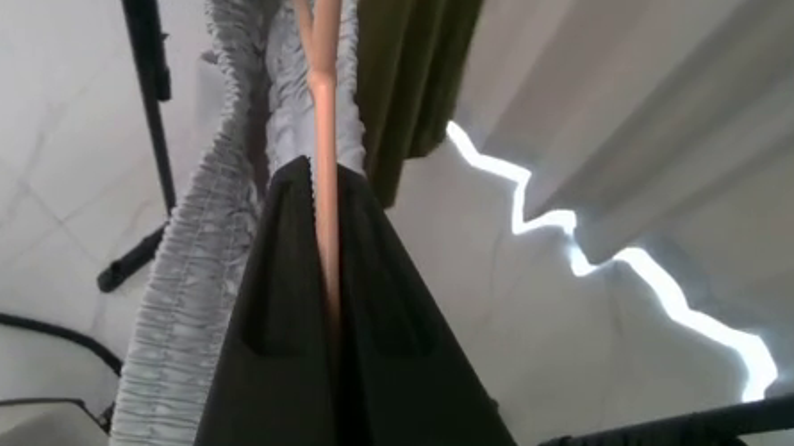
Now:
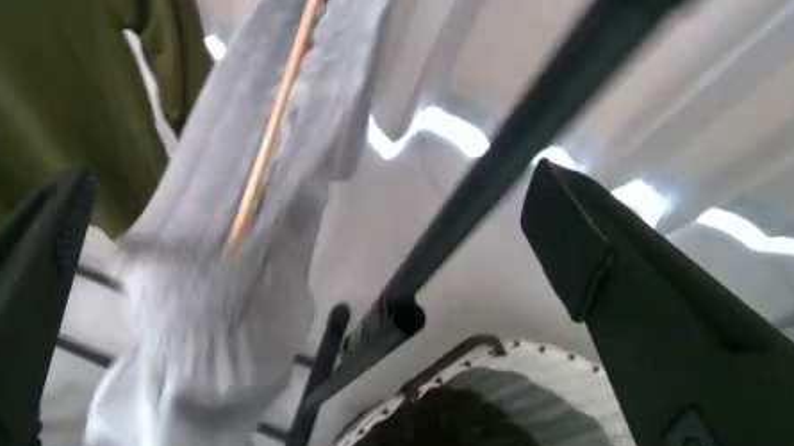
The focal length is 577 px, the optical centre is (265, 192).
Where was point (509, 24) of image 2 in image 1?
[786, 201]
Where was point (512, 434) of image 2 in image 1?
out of view
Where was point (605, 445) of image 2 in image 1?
out of view
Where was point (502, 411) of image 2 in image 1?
out of view
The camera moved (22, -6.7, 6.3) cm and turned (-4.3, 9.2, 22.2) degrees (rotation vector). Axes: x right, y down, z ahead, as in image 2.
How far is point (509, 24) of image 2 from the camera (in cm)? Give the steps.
In image 1: (786, 201)
Lens distortion: too large to triangulate
Depth by eye ≈ 100.4 cm
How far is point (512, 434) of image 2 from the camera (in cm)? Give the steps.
In image 1: out of view, so can't triangulate
Depth by eye ≈ 97.5 cm
